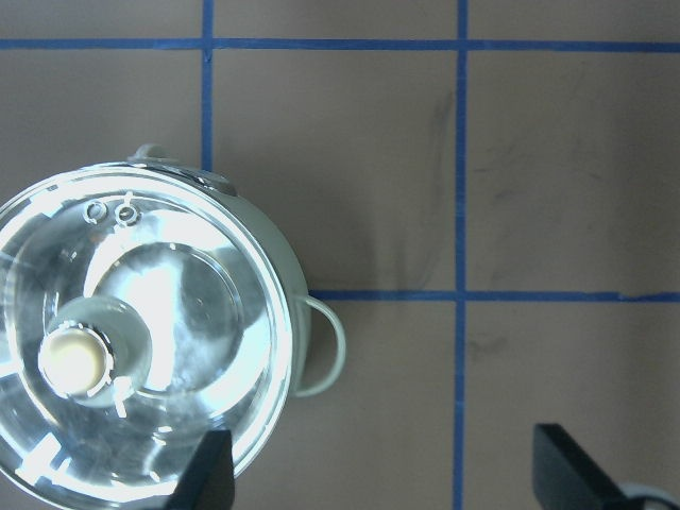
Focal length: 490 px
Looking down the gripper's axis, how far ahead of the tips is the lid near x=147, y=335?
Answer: about 6.9 in
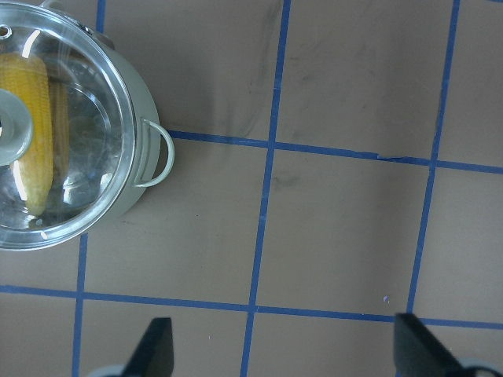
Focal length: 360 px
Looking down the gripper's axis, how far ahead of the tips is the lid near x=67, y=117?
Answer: about 10.9 in
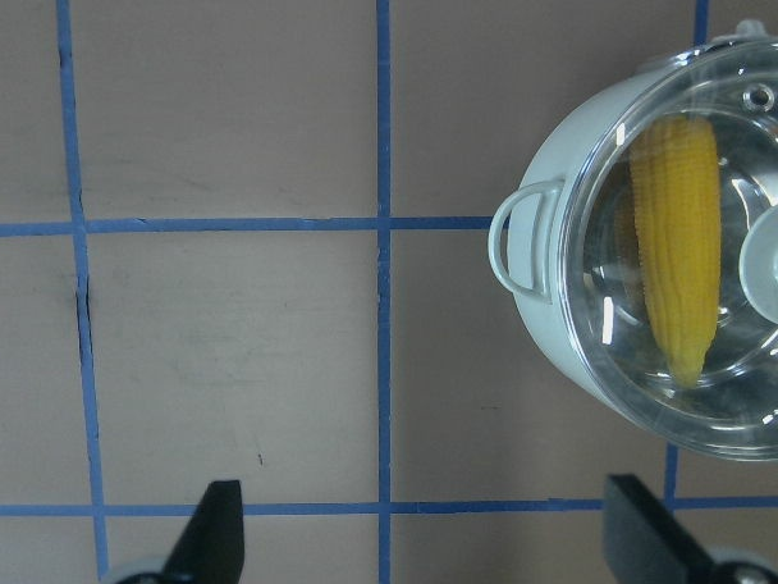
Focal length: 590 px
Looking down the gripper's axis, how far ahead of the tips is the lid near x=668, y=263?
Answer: about 9.0 in
